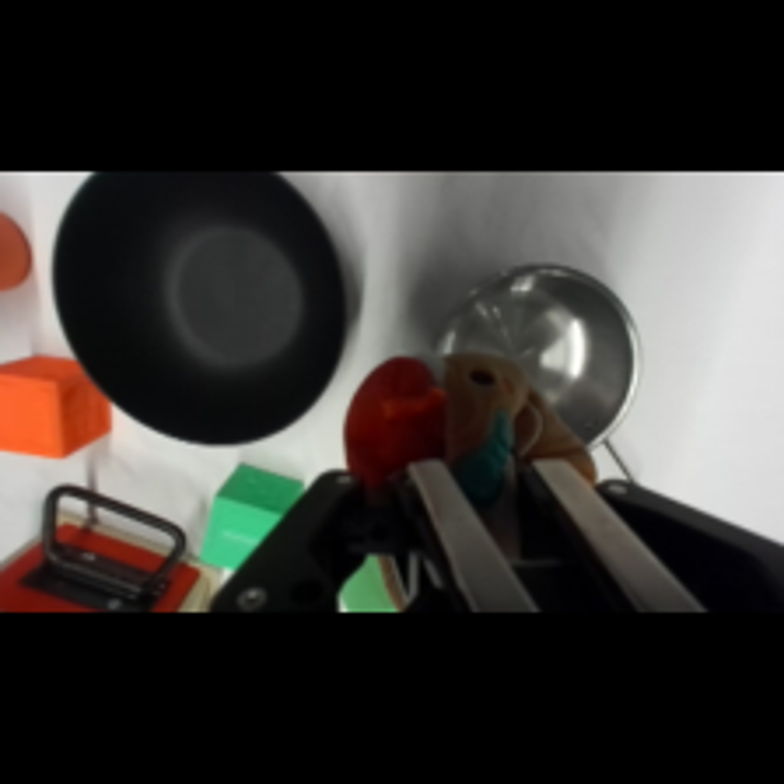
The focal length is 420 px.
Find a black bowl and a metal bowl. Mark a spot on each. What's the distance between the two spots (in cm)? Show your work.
Black bowl: pixel (208, 306), depth: about 30.3 cm
Metal bowl: pixel (575, 341), depth: about 28.7 cm
Offset in the image plane: about 25.8 cm
Depth offset = 30.3 - 28.7 = 1.6 cm
Total distance = sqrt(offset in the image plane^2 + depth offset^2) = sqrt(25.8^2 + 1.6^2) = 25.8 cm
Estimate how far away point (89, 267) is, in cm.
25.7
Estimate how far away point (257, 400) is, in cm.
29.7
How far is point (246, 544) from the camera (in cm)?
30.2
